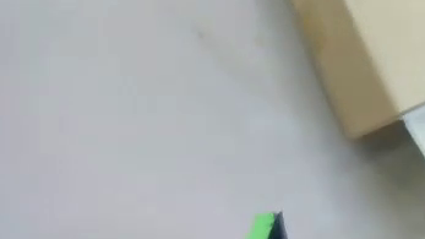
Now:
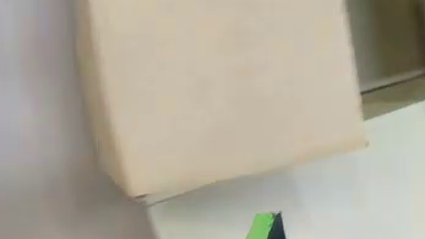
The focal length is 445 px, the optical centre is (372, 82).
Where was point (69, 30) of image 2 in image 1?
[310, 49]
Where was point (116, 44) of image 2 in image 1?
[378, 20]
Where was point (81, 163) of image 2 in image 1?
[338, 134]
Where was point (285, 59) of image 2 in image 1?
out of view
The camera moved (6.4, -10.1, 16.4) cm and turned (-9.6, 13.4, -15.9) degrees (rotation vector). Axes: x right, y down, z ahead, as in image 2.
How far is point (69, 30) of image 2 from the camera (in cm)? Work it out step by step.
In image 1: (310, 49)
Lens distortion: too large to triangulate
Depth ≈ 25.3 cm
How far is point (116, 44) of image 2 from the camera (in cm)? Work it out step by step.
In image 1: (378, 20)
Lens distortion: too large to triangulate
Depth ≈ 18.4 cm
